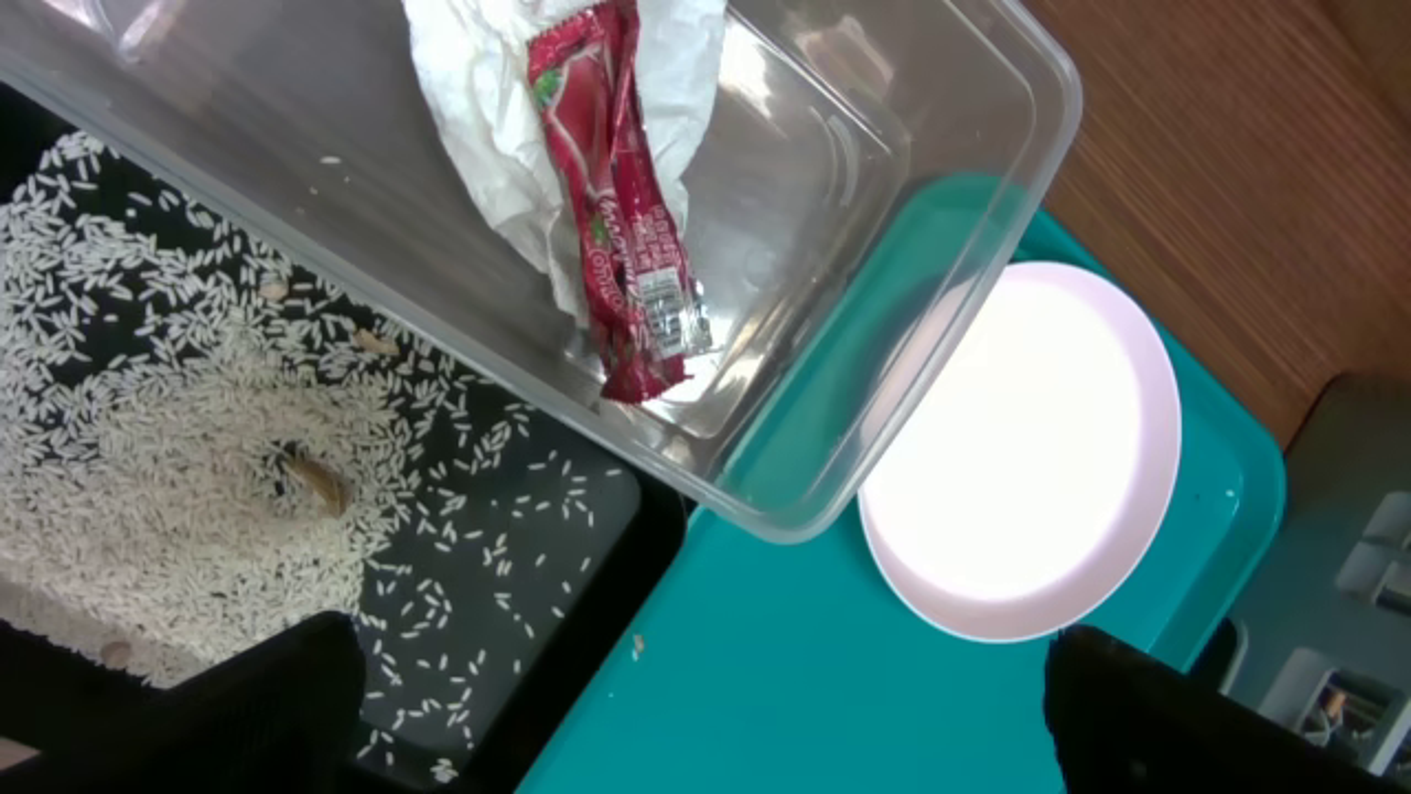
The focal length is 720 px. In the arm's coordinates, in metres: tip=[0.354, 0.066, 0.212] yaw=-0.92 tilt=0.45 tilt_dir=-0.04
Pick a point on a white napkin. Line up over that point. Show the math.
White napkin: pixel (472, 34)
Where the gripper would land: (557, 420)
Offset right in the image ≈ -0.030 m
Offset up in the image ≈ 0.137 m
Image right, in the arm's axes = (cos(yaw), sin(yaw)) = (cos(-0.92), sin(-0.92)) = (0.606, -0.796)
Image up, in the arm's axes = (-sin(yaw), cos(yaw)) = (0.796, 0.606)
Move = offset right × image right + offset up × image up = -0.030 × (0.606, -0.796) + 0.137 × (0.796, 0.606) = (0.091, 0.107) m
Target = tip + move = (0.354, 0.066) + (0.091, 0.107) = (0.445, 0.173) m
Length of the move = √(0.091² + 0.107²) = 0.140 m
Lined up before the move (within 0.02 m)? 0.140 ≥ 0.02, so no
